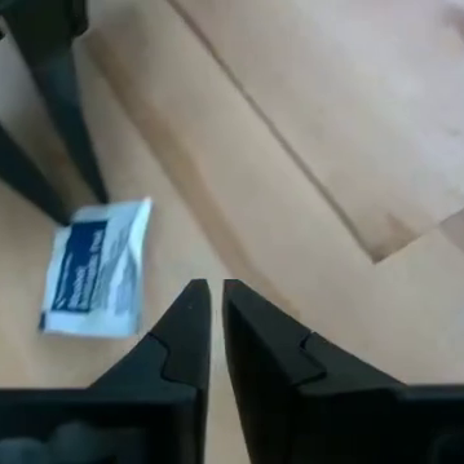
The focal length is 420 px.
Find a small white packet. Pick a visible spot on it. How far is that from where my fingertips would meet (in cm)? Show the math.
Where the fingertips would meet: at (224, 303), depth ~ 10.9 cm
Small white packet: at (92, 301), depth ~ 15.8 cm
Ahead = object depth - fingertip depth = 15.8 - 10.9 = 4.9 cm
Right of the fingertips ~ -4.5 cm
Down from the fingertips ~ 0.8 cm
Distance = sqrt(ahead**2 + right**2 + down**2) = sqrt(4.9**2 + (-4.5)**2 + 0.8**2) = 6.7 cm
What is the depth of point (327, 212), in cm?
15.2
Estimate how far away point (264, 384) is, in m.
0.08
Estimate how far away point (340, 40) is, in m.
0.17
